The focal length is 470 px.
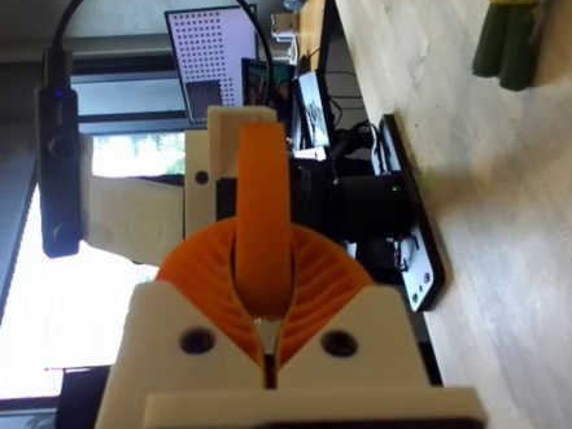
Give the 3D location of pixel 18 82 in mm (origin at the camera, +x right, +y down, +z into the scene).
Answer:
(-1724, -855, 2942)

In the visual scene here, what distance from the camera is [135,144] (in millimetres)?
3018

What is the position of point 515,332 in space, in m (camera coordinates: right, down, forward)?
(0.135, 0.070, 0.291)

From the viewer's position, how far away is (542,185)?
10.08 inches

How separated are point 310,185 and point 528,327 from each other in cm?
18.2

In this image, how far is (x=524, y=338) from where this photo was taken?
28.2cm

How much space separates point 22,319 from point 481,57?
8.348 ft

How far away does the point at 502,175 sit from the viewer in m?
0.29

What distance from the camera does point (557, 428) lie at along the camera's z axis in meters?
0.26

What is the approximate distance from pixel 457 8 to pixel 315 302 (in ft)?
0.94

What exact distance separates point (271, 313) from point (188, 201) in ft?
0.53

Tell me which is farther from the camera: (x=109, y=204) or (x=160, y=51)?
(x=160, y=51)

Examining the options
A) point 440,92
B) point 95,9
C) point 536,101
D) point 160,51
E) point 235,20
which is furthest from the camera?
point 160,51

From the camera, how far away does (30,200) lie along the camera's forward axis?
8.389ft

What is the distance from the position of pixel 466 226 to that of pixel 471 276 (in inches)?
1.40

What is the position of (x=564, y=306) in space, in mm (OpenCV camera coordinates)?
(138, 46, 245)

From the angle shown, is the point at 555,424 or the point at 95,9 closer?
the point at 555,424

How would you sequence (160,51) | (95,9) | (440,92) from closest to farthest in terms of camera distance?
(440,92) < (95,9) < (160,51)

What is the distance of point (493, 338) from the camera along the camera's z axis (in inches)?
12.44

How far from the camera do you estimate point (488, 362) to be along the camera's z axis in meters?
0.33

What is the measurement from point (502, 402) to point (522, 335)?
5.6 cm

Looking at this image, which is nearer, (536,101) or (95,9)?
(536,101)

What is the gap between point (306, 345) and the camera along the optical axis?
115 mm
